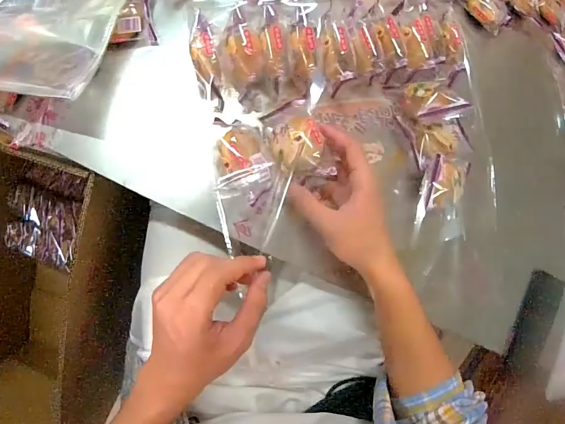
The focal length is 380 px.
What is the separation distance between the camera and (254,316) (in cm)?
29.6

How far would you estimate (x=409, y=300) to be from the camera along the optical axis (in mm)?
341

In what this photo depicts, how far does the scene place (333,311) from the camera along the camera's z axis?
453 mm

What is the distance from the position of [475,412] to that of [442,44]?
1.350 ft

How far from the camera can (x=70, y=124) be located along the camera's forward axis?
38.1cm

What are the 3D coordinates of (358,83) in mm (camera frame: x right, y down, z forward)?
(91, -153, 431)

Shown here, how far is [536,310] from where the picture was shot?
0.49 m

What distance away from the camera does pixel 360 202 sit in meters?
0.35

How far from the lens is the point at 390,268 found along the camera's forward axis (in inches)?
13.62

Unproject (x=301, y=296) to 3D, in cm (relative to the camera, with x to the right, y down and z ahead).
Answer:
(2.4, 10.6, 47.2)

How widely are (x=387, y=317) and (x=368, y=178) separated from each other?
0.14m

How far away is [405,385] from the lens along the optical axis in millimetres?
350

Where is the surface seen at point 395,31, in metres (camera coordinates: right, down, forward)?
(0.127, -0.201, 0.380)

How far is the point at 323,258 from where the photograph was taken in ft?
1.38
